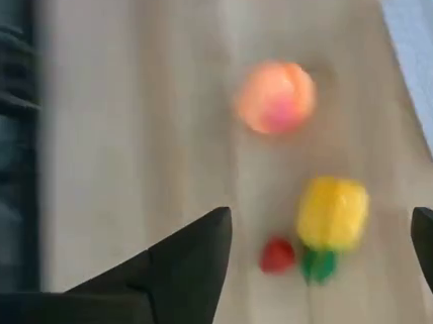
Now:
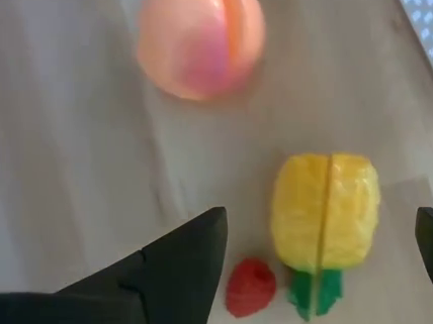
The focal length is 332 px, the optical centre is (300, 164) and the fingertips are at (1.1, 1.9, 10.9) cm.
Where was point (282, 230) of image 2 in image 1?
[304, 221]
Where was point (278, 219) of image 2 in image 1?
[302, 214]
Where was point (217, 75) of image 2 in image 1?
[282, 122]
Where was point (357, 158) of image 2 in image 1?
[357, 185]
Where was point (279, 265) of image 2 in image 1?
[298, 243]
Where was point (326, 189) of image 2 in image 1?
[334, 200]
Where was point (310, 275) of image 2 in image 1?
[316, 252]
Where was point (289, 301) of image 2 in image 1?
[300, 269]
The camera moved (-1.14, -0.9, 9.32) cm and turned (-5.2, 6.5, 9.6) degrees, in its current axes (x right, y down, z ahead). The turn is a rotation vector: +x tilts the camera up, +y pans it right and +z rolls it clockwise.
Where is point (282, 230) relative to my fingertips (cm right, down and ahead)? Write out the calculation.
In image 1: (304, 221)
Lens distortion: small
Corrected for the turn = (304, 221) rotated by (5.2, -6.5, -9.6) degrees = (273, 192)
Disparity in y = 192 - 230 = -38 px
Pixels from centre = 192 - 164 = 28 px
Depth = (focal length × move down - pixels from centre × move ahead) / disparity = (332 × (-0.9) - 28 × 9.32) / (-38) = (-298.8 - 260.96) / (-38) = -559.76 / (-38) = 14.7 cm
Right of the camera = (x - centre x) × depth / focal length = (282 - 300) × 14.7 / 332 = -0.8 cm
Down from the camera = (y - centre y) × depth / focal length = (230 - 164) × 14.7 / 332 = 2.9 cm
From the fingertips = (right, down, depth) - fingertips = (-0.8, 2.9, 14.7) - (1.1, 1.9, 10.9) = (-1.9, 1.0, 3.8) cm
If I closed now, would that point be between the fingertips? no
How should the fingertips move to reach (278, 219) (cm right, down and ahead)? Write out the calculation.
In image 1: (302, 214)
Lens distortion: small
Corrected for the turn = (302, 214) rotated by (5.2, -6.5, -9.6) degrees = (270, 186)
Disparity in y = 186 - 219 = -33 px
Pixels from centre = 186 - 164 = 22 px
Depth = (focal length × move down - pixels from centre × move ahead) / disparity = (332 × (-0.9) - 22 × 9.32) / (-33) = (-298.8 - 205.04) / (-33) = -503.84 / (-33) = 15.3 cm
Right of the camera = (x - centre x) × depth / focal length = (278 - 300) × 15.3 / 332 = -1.0 cm
Down from the camera = (y - centre y) × depth / focal length = (219 - 164) × 15.3 / 332 = 2.5 cm
From the fingertips = (right, down, depth) - fingertips = (-1.0, 2.5, 15.3) - (1.1, 1.9, 10.9) = (-2.1, 0.6, 4.4) cm
If I closed now, would that point be between the fingertips? no
